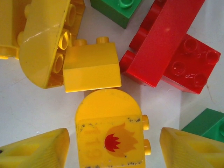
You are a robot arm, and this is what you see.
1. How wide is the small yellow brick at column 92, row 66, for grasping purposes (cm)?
3.1
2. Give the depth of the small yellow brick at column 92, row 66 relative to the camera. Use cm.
7.6
